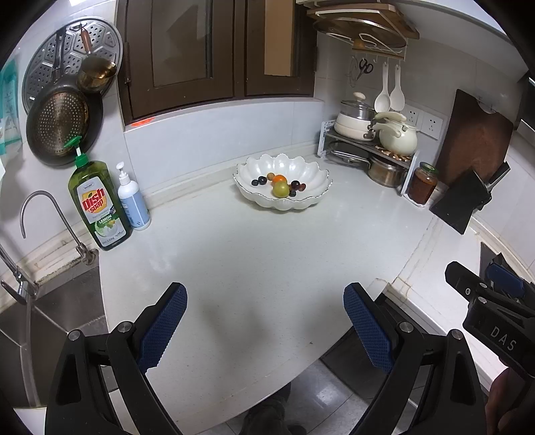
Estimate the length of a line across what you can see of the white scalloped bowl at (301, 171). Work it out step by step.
Physical span ≈ 27.6 cm
Edges: (233, 175), (328, 189)
Apparent span = √((328 - 233)² + (189 - 175)²) = 96 px
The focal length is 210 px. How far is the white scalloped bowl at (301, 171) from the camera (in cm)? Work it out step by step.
Distance = focal length × physical span / apparent span = 210 × 27.6 / 96 = 60.4 cm
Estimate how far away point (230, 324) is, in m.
0.321
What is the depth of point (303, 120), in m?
0.749
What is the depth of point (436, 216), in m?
0.568
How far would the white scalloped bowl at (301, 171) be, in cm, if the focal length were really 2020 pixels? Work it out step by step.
Distance = focal length × physical span / apparent span = 2020 × 27.6 / 96 = 580.8 cm
